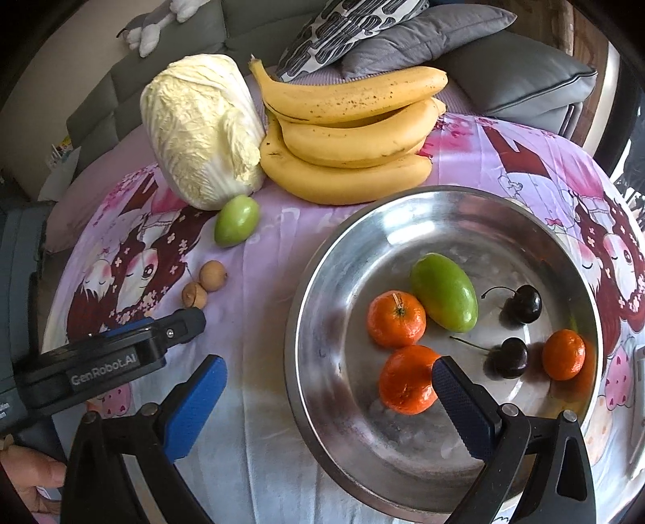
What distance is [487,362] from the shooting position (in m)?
0.141

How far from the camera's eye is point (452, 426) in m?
0.128

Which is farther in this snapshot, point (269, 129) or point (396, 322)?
point (269, 129)

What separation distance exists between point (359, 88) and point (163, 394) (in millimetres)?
316

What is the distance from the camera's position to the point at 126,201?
335mm

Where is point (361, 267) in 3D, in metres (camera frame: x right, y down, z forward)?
(0.025, -0.012, 0.180)

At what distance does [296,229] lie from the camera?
21.8 cm

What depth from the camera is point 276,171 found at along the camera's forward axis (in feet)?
0.688

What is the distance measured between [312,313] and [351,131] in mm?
155

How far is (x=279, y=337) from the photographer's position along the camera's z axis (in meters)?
0.177

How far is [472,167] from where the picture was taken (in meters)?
0.221

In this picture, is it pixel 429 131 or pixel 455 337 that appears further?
pixel 429 131

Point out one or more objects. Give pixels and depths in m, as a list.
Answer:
- steel bowl [347, 258]: 0.174 m
- longans [213, 275]: 0.200 m
- cartoon-print cloth [258, 323]: 0.185 m
- napa cabbage [202, 137]: 0.152 m
- green fruit [444, 297]: 0.138 m

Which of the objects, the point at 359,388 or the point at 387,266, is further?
the point at 387,266

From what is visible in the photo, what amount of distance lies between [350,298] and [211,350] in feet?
0.391

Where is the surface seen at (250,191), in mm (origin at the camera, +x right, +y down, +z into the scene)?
(-82, -99, 241)

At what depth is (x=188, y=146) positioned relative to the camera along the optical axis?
15.3cm

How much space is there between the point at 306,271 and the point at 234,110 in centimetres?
14.2
